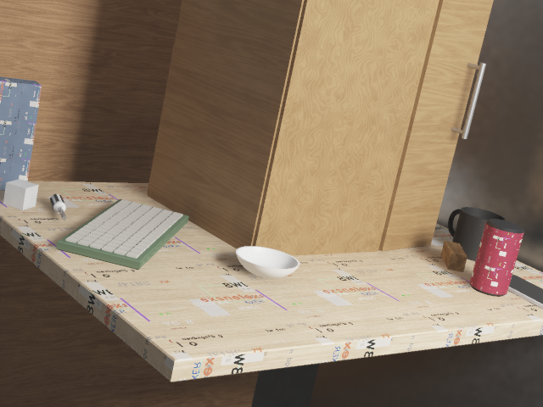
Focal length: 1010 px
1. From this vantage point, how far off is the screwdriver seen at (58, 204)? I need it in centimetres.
The photo places the screwdriver seen at (58, 204) at a depth of 166 centimeters.
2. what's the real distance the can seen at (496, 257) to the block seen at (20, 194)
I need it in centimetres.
A straight line from the can seen at (496, 257) to the block seen at (20, 194) would be 80 centimeters long.
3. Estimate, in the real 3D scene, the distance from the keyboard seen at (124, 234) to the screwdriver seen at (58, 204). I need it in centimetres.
The screwdriver seen at (58, 204) lies at a distance from the keyboard seen at (124, 234) of about 15 centimeters.
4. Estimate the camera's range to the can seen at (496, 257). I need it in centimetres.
The depth at the can seen at (496, 257) is 171 centimeters.
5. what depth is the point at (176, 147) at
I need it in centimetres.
In camera coordinates, the point at (176, 147) has a depth of 182 centimeters.
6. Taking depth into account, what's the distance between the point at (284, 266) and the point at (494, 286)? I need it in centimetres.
The distance of the point at (284, 266) from the point at (494, 286) is about 38 centimeters.
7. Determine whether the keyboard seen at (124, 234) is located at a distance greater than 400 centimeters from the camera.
no
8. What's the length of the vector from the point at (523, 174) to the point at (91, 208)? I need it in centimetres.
A straight line from the point at (523, 174) to the point at (91, 208) would be 86 centimeters long.
